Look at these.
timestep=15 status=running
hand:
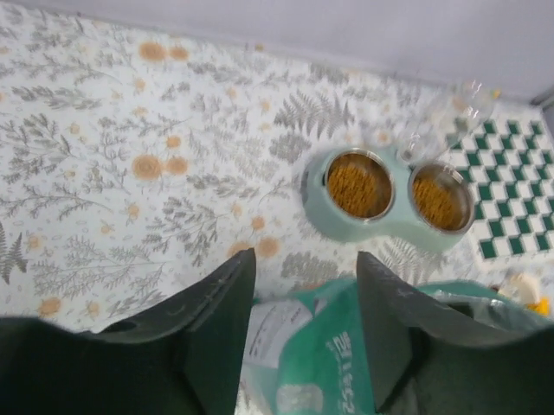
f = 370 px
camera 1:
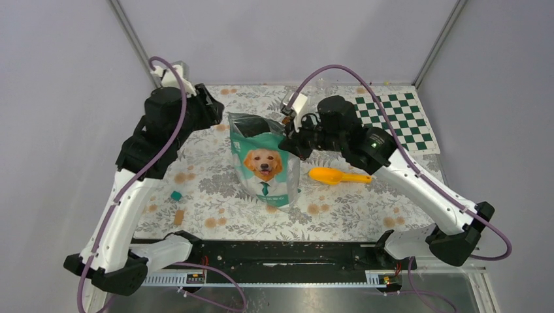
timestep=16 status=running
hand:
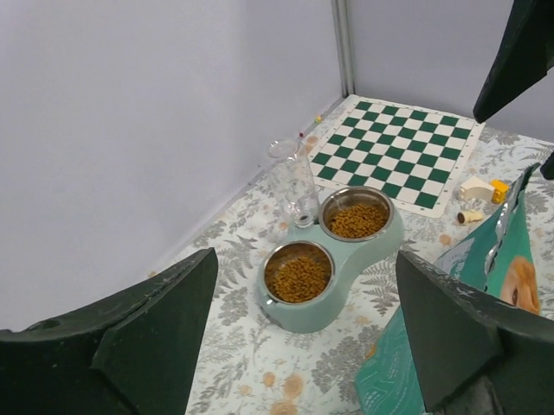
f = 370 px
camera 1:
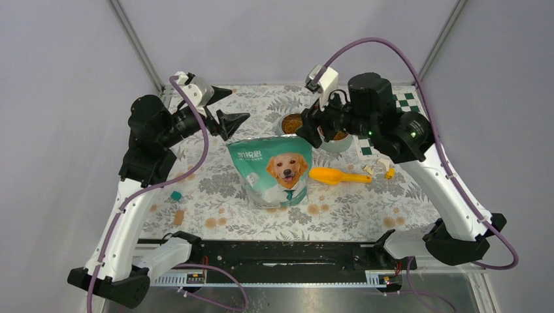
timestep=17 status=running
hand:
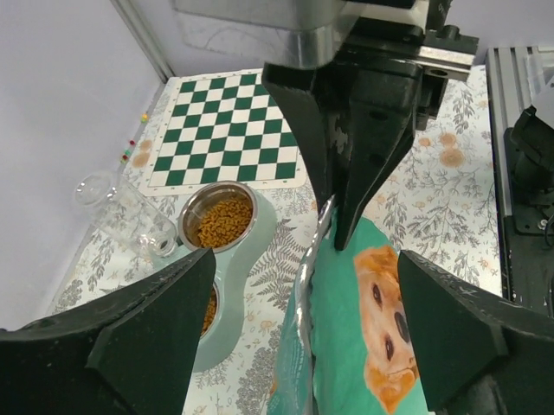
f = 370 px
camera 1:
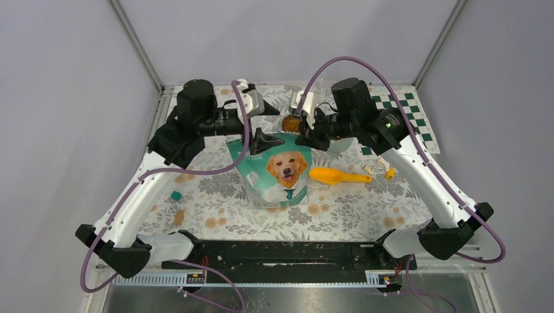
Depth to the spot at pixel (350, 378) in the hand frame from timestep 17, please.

8.0 in

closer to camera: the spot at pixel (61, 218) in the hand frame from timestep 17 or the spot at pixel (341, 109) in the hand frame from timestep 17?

the spot at pixel (341, 109) in the hand frame from timestep 17

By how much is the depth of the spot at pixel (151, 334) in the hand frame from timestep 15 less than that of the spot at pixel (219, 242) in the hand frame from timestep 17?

21.1 in

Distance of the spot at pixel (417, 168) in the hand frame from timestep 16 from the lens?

30.1 in

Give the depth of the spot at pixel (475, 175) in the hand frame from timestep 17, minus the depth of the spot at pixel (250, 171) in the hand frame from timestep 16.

-11.8 in

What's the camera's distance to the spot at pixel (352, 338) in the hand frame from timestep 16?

22.0 in

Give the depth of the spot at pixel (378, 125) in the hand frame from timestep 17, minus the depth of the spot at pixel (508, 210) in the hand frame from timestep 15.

-22.1 in

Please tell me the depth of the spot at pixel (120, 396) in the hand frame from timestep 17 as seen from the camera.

3.2 in

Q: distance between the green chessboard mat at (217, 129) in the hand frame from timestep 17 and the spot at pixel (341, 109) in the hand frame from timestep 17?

25.8 in

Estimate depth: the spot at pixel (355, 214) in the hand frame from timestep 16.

27.1 in

